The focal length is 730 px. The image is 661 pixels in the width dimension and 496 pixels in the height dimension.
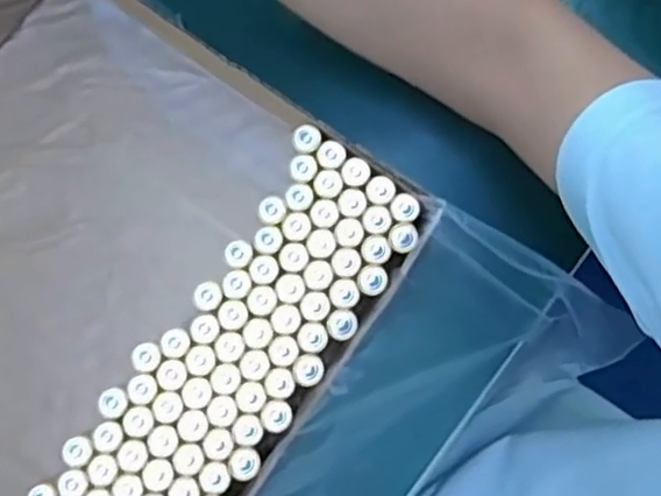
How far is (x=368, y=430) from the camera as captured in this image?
36.2 cm

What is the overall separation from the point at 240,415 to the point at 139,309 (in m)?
0.088

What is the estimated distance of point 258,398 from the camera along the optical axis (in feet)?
1.115

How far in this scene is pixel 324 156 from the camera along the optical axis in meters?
0.347

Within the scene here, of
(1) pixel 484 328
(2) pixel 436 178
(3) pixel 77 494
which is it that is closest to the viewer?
(3) pixel 77 494

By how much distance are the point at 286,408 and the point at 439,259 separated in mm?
97

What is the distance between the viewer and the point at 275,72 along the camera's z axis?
0.429m

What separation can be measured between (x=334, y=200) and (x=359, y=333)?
6.2 centimetres

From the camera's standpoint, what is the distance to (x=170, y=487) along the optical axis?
33.6 cm

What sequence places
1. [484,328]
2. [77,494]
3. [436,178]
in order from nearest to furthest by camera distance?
[77,494] → [484,328] → [436,178]

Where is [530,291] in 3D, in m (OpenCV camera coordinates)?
(0.104, 0.021, 0.380)

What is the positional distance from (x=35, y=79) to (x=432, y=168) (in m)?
0.224

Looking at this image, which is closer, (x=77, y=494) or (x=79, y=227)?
(x=77, y=494)

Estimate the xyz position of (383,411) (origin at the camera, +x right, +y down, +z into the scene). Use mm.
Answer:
(26, 78, 364)

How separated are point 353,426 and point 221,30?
23.5 centimetres

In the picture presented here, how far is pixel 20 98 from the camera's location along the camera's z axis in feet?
1.302

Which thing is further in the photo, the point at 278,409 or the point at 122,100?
the point at 122,100

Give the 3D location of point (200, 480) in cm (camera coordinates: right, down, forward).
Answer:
(-5.6, 10.0, 33.6)

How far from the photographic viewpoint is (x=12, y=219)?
0.390 meters

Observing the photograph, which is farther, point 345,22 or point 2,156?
point 2,156

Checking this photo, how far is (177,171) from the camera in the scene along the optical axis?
395 millimetres

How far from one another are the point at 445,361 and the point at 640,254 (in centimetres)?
12.9

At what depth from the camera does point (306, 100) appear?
431 mm
